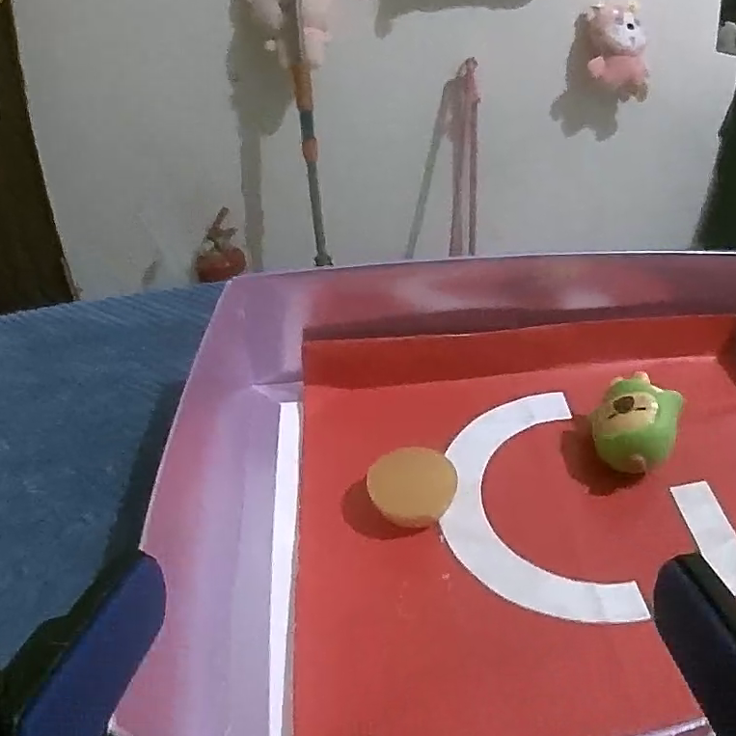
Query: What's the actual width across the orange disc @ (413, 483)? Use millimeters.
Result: Around 37 mm.
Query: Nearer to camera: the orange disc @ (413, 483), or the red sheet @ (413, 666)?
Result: The red sheet.
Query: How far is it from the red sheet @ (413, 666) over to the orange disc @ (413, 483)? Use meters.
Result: Around 0.078 m.
